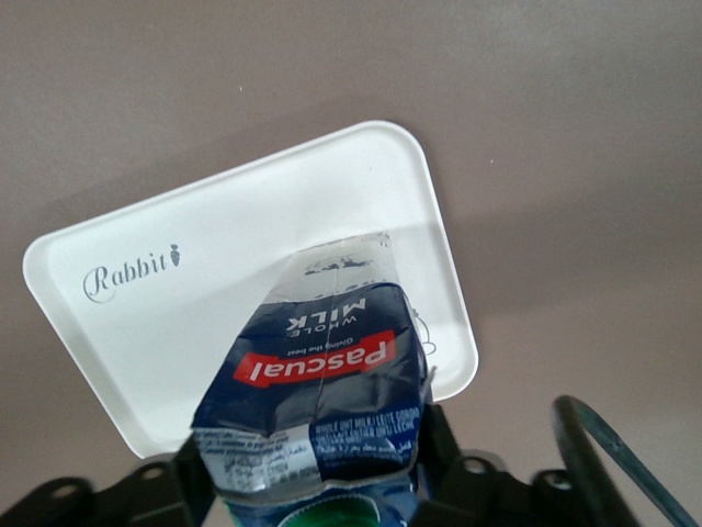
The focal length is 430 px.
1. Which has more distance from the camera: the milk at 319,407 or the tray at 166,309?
tray
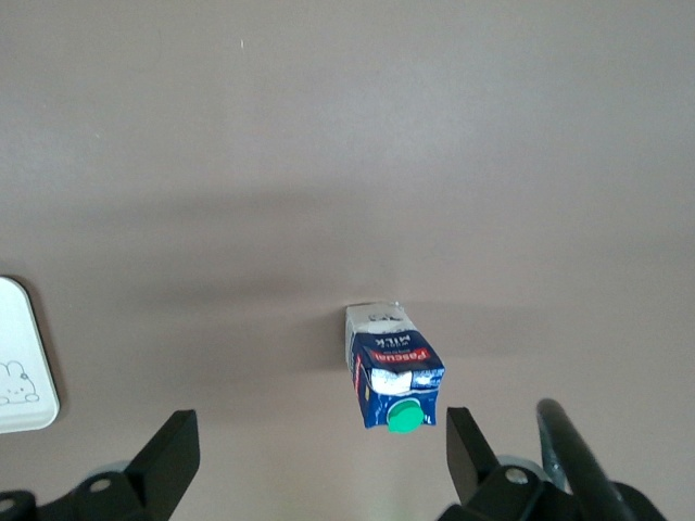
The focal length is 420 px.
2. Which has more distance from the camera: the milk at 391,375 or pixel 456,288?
pixel 456,288
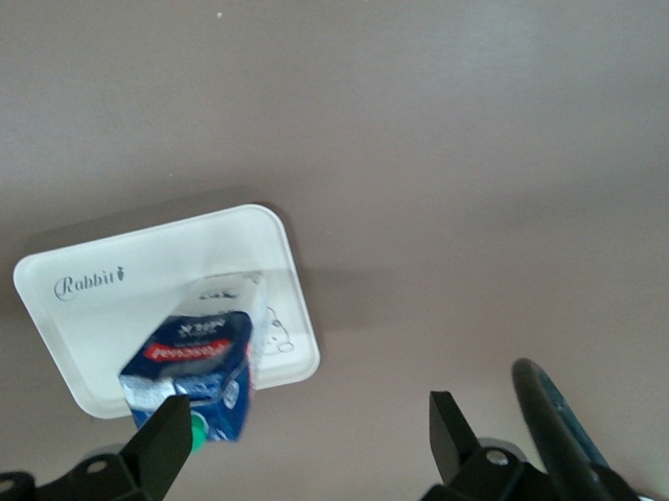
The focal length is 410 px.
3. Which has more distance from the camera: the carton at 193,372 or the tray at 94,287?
tray
